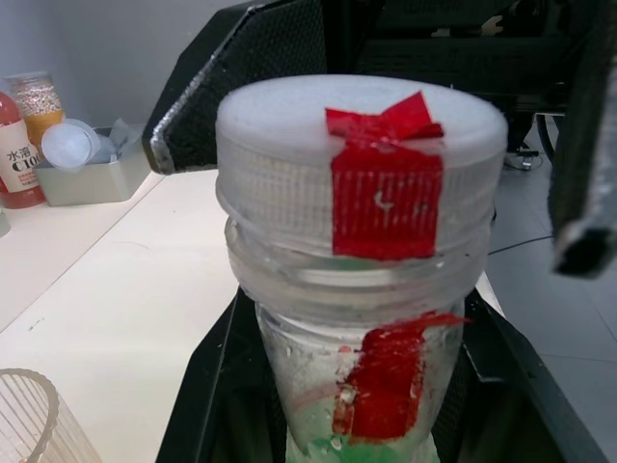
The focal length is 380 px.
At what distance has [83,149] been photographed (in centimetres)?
45.8

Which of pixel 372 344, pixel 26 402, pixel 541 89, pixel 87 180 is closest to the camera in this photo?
pixel 372 344

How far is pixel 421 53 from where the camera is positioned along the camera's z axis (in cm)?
8.7

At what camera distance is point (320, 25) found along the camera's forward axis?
0.078m

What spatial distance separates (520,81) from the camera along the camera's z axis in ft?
0.269

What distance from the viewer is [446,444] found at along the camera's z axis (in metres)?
0.063

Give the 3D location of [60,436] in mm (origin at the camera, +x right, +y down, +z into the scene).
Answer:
(-85, 71, 130)

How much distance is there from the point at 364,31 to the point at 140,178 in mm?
516

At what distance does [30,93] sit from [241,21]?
608mm

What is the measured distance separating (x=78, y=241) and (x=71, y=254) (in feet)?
0.087

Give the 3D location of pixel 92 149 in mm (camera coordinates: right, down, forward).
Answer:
(-266, -99, 468)

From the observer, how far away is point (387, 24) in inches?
3.42

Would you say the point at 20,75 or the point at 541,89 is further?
the point at 20,75

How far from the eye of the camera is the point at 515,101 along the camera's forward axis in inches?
3.34

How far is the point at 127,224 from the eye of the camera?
44.5 cm

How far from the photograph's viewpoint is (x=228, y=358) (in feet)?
0.198

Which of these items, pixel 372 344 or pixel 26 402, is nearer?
pixel 372 344

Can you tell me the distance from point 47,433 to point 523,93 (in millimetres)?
168

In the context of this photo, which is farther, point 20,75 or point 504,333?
point 20,75

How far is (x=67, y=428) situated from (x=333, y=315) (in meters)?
0.135

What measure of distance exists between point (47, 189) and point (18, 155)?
0.054 metres

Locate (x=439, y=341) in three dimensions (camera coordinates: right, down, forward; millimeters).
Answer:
(19, 16, 56)

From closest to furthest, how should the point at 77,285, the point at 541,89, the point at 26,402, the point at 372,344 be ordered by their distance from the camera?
the point at 372,344, the point at 541,89, the point at 26,402, the point at 77,285
